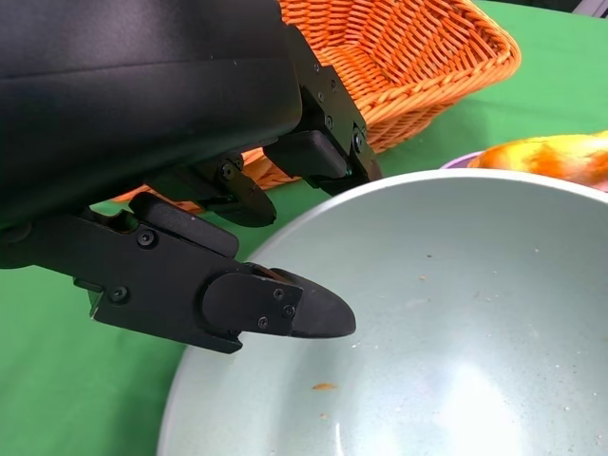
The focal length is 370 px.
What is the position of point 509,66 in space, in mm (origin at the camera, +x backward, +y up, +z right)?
(-272, 119, 146)

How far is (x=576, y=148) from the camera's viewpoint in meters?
0.20

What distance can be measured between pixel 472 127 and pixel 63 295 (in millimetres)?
351

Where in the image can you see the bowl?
[457,314]

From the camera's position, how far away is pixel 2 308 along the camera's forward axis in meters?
0.23

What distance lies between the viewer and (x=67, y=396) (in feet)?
0.68

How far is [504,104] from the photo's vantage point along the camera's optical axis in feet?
1.19

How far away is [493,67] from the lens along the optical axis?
267mm

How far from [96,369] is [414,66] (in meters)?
0.35

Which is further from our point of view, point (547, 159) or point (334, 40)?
point (334, 40)

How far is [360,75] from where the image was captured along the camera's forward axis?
0.37 m

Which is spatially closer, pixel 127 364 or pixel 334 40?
pixel 127 364

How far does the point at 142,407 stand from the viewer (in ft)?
0.68

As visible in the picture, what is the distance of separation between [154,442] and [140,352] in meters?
0.05

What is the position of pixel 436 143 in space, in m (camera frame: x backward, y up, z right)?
(-0.326, 0.074, 0.110)

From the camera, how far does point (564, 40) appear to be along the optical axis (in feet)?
1.44

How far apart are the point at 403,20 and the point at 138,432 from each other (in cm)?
38.9

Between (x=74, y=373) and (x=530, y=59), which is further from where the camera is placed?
(x=530, y=59)
